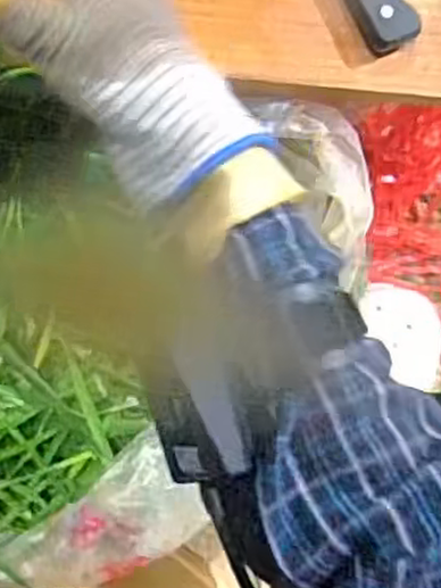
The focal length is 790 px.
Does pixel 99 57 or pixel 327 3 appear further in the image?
pixel 327 3

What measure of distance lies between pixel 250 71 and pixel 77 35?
0.20 metres

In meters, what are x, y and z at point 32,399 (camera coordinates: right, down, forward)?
(-0.134, 0.075, 0.560)

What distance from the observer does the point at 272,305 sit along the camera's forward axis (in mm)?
311

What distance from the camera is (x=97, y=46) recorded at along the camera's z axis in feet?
1.02

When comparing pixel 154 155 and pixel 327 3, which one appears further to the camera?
pixel 327 3

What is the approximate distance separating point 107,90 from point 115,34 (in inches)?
0.91

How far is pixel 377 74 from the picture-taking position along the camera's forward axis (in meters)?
0.49

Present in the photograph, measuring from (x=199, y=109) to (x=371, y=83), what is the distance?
20.9cm

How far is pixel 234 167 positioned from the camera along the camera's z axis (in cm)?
31.6

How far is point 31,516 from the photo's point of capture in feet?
1.88

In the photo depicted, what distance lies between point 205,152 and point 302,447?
0.12 metres

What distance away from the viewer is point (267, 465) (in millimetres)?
299

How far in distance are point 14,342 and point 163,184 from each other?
10.37 inches

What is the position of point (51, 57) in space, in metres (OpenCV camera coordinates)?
(-0.067, -0.094, 0.304)

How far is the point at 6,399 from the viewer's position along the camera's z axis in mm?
565

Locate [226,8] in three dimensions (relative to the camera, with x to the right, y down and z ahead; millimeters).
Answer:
(4, -180, 487)

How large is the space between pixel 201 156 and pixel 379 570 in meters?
0.16

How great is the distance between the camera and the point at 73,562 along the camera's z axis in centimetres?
56.1

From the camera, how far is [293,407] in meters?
0.31
